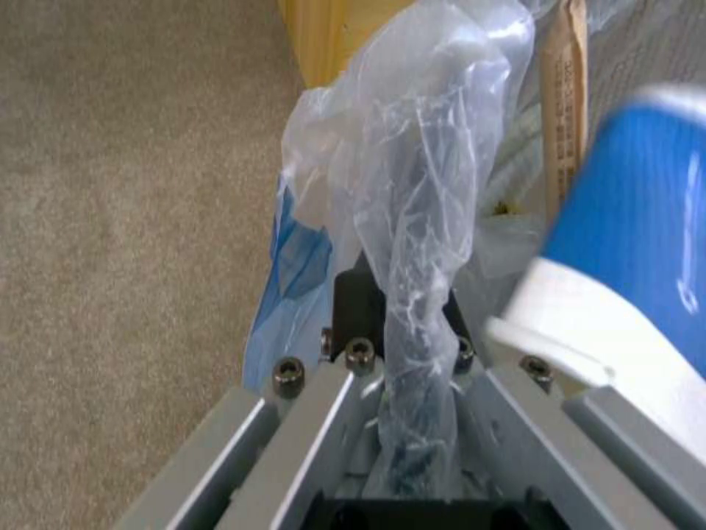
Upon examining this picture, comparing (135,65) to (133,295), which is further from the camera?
(135,65)

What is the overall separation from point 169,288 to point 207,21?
46.6 cm

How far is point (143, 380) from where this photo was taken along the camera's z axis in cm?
34.3

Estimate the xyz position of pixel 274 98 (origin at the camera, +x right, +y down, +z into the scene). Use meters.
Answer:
(-0.130, -0.216, 0.604)

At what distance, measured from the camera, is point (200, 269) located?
0.403 meters

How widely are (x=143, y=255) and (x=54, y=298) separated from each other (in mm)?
87

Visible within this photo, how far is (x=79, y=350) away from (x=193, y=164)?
0.782 ft

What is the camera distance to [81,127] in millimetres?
513

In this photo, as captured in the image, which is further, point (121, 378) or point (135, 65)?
point (135, 65)

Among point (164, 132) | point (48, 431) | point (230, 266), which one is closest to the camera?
point (48, 431)

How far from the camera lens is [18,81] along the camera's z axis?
0.547 meters

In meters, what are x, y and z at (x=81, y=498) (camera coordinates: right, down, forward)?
(-0.230, 0.148, 0.300)

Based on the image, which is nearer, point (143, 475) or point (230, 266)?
point (143, 475)

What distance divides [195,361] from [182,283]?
0.235 ft

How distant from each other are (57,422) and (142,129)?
341 mm

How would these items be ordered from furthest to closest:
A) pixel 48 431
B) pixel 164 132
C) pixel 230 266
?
pixel 164 132
pixel 230 266
pixel 48 431

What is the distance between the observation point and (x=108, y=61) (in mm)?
596

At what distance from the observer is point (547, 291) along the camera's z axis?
118mm

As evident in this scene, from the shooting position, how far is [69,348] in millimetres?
343

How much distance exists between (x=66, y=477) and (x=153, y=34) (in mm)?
576

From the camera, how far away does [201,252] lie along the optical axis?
1.364 ft

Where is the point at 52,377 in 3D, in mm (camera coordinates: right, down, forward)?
(-280, 78, 330)

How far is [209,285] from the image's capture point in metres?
0.395
